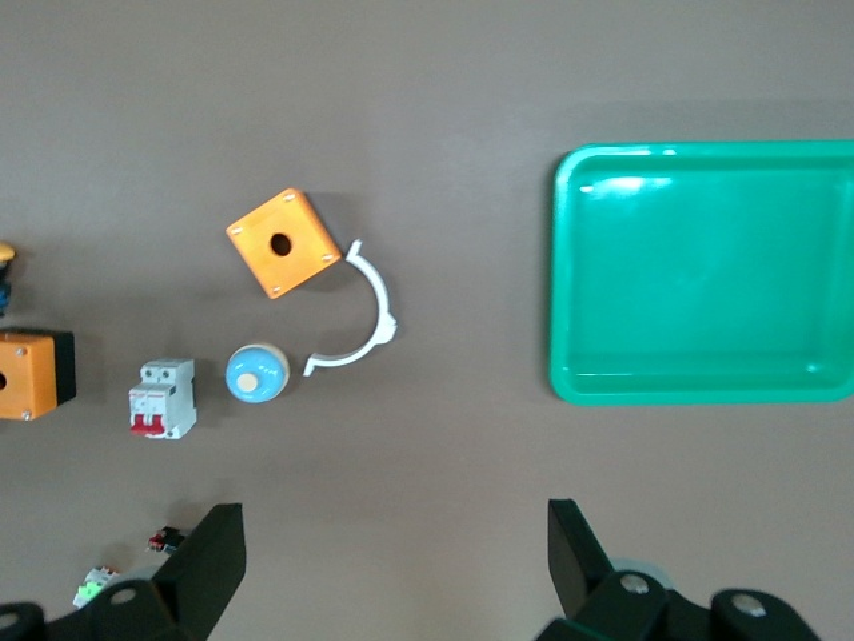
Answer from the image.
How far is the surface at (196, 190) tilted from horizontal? About 0 deg
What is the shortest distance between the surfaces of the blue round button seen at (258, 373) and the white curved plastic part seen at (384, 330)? About 1.3 cm
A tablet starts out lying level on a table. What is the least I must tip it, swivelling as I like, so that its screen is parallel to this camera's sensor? About 11 deg
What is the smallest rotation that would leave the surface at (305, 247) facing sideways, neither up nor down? About 86 deg
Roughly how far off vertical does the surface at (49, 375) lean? About 1 deg
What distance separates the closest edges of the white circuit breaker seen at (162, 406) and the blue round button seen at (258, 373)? About 4.5 cm
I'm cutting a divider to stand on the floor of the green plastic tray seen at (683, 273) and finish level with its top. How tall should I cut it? About 2.8 cm
